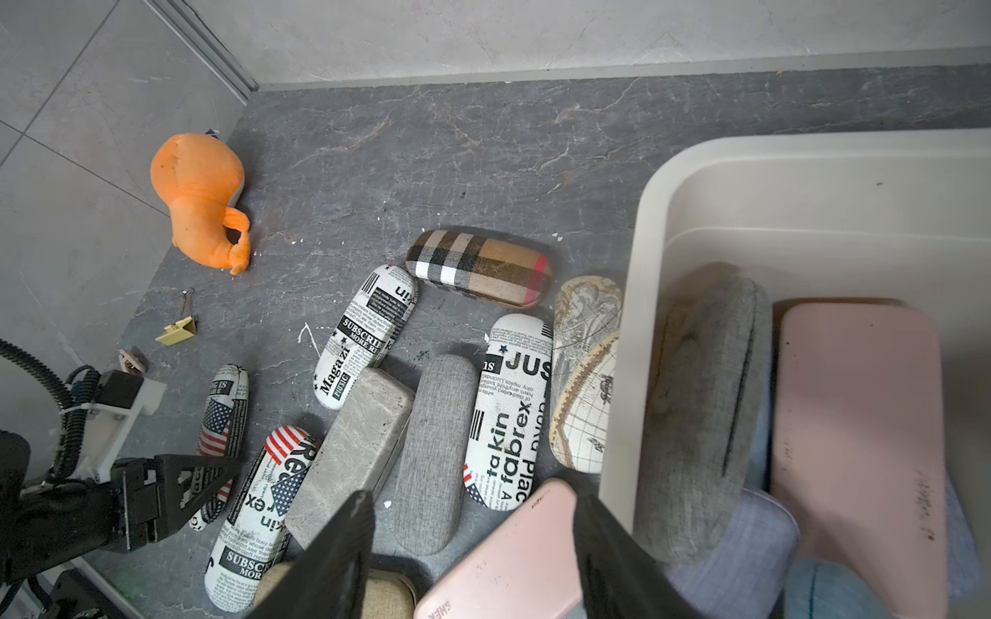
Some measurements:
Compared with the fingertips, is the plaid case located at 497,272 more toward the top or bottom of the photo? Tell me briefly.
The plaid case located at 497,272 is closer to the top edge than the fingertips.
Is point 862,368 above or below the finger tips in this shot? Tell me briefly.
Point 862,368 appears above the finger tips in the shot.
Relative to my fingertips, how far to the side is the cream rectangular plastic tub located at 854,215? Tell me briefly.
Maybe 191 mm right.
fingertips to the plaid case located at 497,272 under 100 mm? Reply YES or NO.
NO
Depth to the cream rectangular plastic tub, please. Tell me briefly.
177 mm, roughly.
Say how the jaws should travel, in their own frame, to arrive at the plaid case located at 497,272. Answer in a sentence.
It's 17 mm right, 34 mm down and 259 mm forward.
